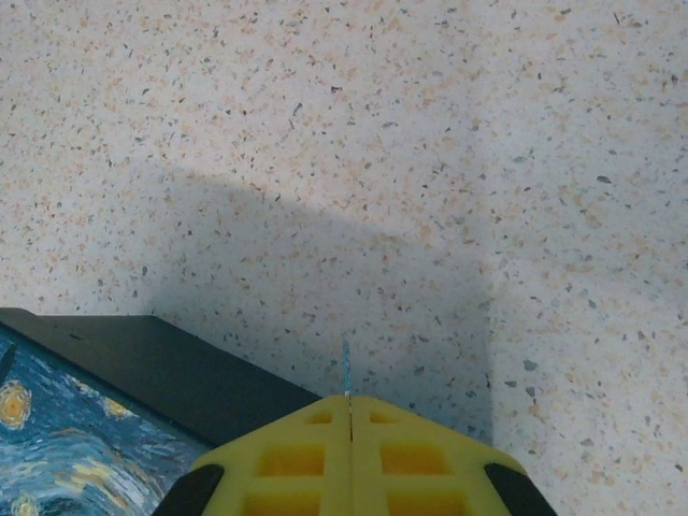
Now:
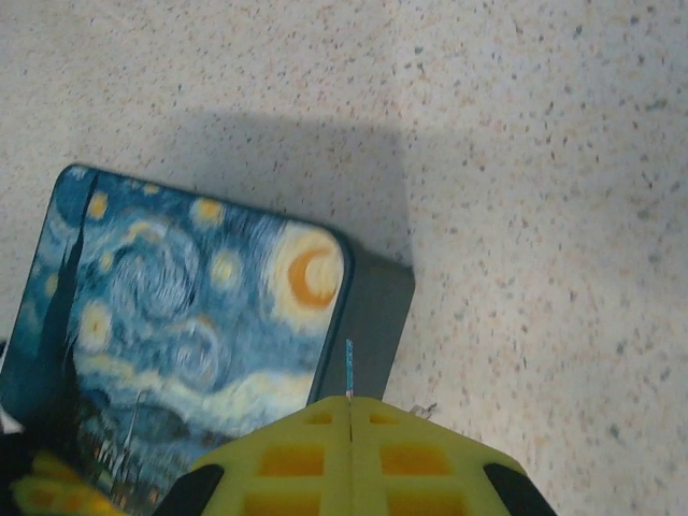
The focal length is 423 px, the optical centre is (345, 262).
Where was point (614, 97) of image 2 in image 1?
out of view
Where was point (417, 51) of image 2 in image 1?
[528, 365]
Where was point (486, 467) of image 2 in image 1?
on the gripper
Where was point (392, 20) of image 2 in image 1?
[493, 301]
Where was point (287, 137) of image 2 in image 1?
hidden
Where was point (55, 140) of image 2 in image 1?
out of view
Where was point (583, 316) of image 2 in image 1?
out of view
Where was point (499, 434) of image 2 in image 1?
out of view
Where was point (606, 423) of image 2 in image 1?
out of view
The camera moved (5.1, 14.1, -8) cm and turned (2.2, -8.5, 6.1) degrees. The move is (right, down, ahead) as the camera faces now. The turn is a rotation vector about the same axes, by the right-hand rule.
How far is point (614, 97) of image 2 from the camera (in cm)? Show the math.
Same point in image 1: out of view, so can't triangulate
Depth by eye ≈ 17.2 cm
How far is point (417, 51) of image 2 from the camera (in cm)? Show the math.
Same point in image 1: (528, 365)
Lens distortion: small
Corrected for the turn = (528, 365) rotated by (-2.2, 8.5, -6.1) degrees = (623, 366)
Disparity in y = 366 - 51 = 315 px
Pixels from centre = 366 - 262 = 104 px
Depth = (focal length * move down - pixels from centre * move ahead) / disparity = (423 * 14.1 - 104 * (-8)) / 315 = (5964.3 - (-832)) / 315 = 6796.3 / 315 = 21.6 cm
